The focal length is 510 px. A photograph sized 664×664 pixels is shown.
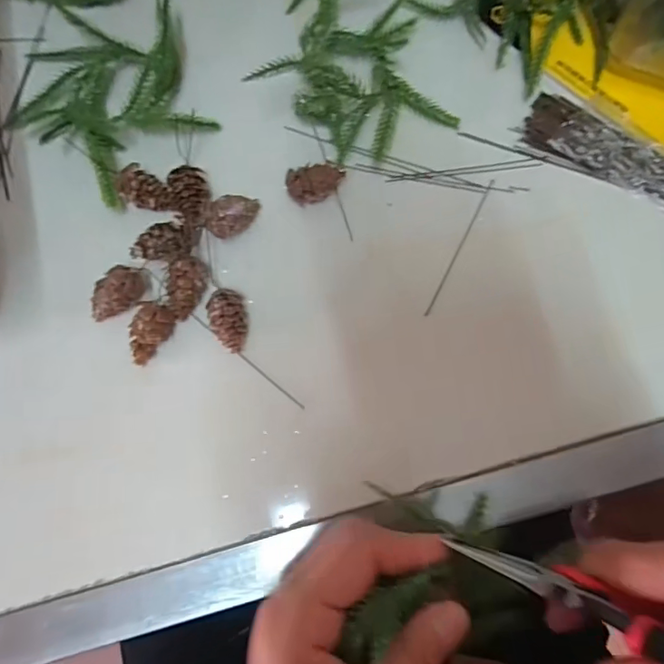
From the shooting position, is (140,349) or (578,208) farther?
(578,208)

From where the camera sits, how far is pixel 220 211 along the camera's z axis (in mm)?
289

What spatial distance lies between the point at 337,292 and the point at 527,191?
13.6 centimetres

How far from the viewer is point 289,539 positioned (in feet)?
0.884

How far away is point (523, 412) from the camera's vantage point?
0.284 metres

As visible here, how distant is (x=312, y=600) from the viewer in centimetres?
19.2

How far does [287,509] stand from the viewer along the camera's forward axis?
0.275m

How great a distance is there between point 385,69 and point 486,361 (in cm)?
19.7

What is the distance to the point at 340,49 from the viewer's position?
1.092 ft

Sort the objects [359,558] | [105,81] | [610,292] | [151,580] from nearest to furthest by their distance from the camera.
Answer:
1. [359,558]
2. [151,580]
3. [610,292]
4. [105,81]

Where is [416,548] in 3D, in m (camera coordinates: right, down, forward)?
(0.035, 0.089, 0.209)

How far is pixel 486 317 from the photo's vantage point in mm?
297

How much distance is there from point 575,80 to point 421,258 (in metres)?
0.162

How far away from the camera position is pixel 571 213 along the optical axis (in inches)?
12.29

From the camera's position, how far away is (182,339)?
11.85 inches

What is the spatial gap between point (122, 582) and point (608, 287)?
0.318 metres

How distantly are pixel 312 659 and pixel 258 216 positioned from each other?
234mm

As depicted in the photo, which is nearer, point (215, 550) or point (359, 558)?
point (359, 558)

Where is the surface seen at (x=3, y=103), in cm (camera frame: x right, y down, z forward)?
(-21.7, -15.1, 33.6)

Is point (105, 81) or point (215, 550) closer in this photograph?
point (215, 550)

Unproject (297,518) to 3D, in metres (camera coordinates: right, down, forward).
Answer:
(-0.019, 0.100, 0.273)

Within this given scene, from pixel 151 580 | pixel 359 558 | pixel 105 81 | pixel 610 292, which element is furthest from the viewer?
pixel 105 81

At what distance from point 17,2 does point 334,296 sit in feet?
1.008
